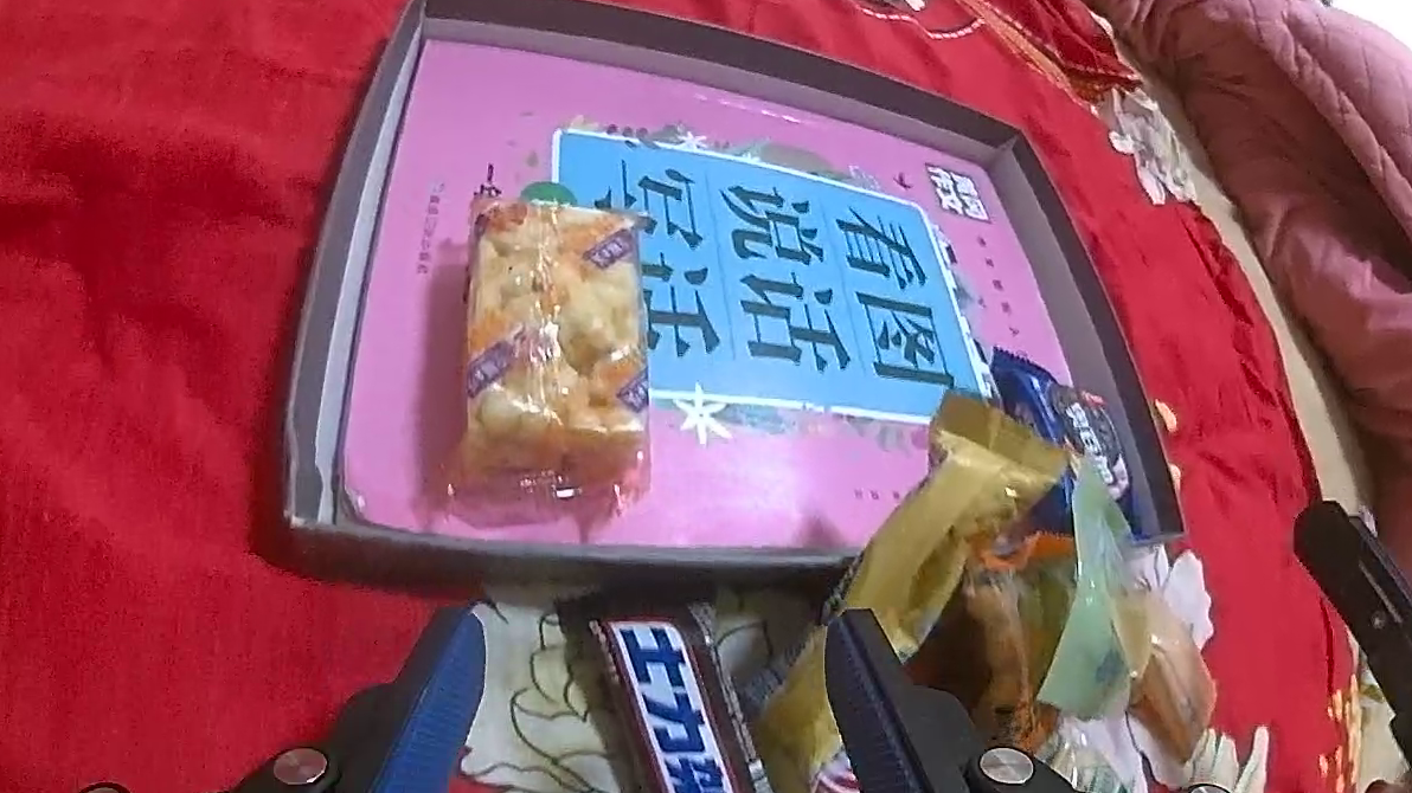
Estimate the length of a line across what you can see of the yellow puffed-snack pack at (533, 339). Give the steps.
Physical size: about 4.5 cm
Edges: (466, 335), (644, 346)
Size in pixels = sqrt((644 - 466)^2 + (346 - 335)^2) = 178 px
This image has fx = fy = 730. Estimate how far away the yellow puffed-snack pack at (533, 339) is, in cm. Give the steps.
Distance = focal length * physical size / size in pixels = 730 * 4.5 / 178 = 18.5 cm
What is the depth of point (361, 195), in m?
0.202
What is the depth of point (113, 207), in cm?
17.7
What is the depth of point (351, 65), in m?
0.235
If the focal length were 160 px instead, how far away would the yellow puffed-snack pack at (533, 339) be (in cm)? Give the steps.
Distance = focal length * physical size / size in pixels = 160 * 4.5 / 178 = 4.0 cm
